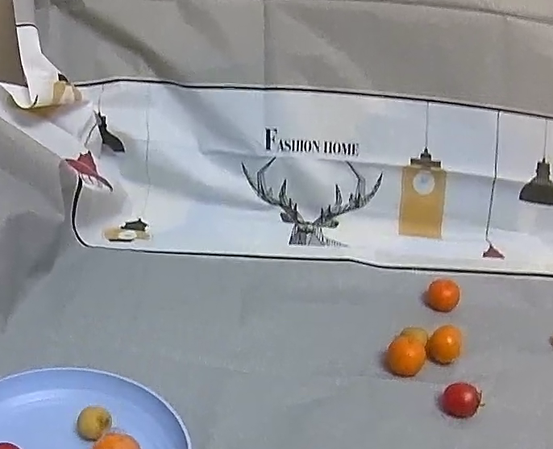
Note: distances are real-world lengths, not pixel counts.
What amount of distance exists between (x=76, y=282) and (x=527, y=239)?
1.977ft

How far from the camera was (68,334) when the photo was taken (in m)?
0.565

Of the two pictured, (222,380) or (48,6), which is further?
(48,6)

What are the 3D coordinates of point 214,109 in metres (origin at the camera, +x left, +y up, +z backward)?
(0.078, 0.156, -0.806)

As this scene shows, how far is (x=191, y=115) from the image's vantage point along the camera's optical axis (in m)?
0.810

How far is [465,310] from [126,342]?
38.4 cm

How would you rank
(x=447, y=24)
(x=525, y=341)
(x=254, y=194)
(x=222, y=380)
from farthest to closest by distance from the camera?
(x=254, y=194), (x=447, y=24), (x=525, y=341), (x=222, y=380)

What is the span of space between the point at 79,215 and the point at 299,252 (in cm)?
27.6

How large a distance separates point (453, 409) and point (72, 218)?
1.583ft

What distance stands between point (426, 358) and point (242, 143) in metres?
0.382

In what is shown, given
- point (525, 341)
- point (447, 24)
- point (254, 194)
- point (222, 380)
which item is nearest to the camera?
point (222, 380)

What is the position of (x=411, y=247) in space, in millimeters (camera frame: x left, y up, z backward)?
(-179, -26, -789)

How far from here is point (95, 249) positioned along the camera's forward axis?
72.7 centimetres

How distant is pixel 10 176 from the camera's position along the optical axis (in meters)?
0.604

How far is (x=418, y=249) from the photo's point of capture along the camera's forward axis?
2.589ft

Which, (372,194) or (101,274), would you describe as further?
(372,194)

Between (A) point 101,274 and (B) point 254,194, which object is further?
(B) point 254,194

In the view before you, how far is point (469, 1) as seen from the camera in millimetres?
746

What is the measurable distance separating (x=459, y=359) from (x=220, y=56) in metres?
0.483

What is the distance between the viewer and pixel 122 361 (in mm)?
540

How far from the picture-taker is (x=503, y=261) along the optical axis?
2.443 feet

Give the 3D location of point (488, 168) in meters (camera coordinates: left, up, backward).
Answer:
(-0.291, 0.083, -0.787)

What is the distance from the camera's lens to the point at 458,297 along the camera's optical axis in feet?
2.197
